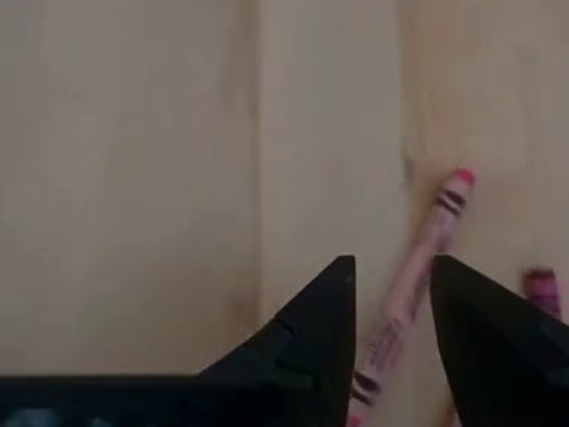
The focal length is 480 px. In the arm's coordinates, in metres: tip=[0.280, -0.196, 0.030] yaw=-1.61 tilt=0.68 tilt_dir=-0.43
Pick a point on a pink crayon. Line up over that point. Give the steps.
Pink crayon: at (416, 255)
Going straight down, the gripper lands at: (355, 287)
Error right in the picture ≈ 0.021 m
Error up in the picture ≈ 0.010 m
Picture right, in the arm's axes = (cos(yaw), sin(yaw)) = (cos(-1.61), sin(-1.61)) = (-0.039, -0.999)
Picture up, in the arm's axes = (-sin(yaw), cos(yaw)) = (0.999, -0.039)
Move = error right * picture right + error up * picture up = 0.021 * (-0.039, -0.999) + 0.010 * (0.999, -0.039) = (0.009, -0.021) m
Target = tip + move = (0.280, -0.196) + (0.009, -0.021) = (0.289, -0.217) m
Distance to move = sqrt(0.009^2 + (-0.021)^2) = 0.023 m
Lined up before moving (within 0.02 m)? 0.023 >= 0.02, so no
